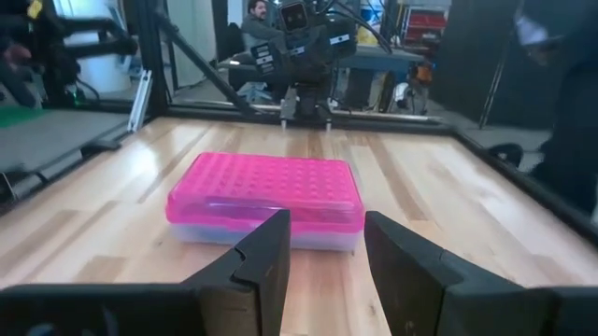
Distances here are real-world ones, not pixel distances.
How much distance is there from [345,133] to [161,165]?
1.332ft

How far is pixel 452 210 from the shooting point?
436mm

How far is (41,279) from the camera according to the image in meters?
0.28

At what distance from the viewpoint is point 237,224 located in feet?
1.03

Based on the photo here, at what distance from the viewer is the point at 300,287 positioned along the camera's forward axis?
0.957 feet

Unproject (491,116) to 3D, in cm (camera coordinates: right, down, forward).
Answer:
(239.5, -67.0, 372.0)

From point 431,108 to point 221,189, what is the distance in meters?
5.09

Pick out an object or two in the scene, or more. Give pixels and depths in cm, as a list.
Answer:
- box (266, 190): 32.6 cm

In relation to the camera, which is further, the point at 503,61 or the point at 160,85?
the point at 503,61

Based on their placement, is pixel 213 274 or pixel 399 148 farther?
pixel 399 148

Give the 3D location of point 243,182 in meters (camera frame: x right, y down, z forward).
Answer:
(-0.062, 0.014, 0.340)

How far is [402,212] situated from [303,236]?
17.3 cm

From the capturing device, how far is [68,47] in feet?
2.29

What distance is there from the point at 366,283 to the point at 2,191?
43.7 cm

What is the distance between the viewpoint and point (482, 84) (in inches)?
148.36

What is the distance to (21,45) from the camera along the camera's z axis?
2.066ft

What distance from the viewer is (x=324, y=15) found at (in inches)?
21.10

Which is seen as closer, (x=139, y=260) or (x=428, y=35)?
(x=139, y=260)
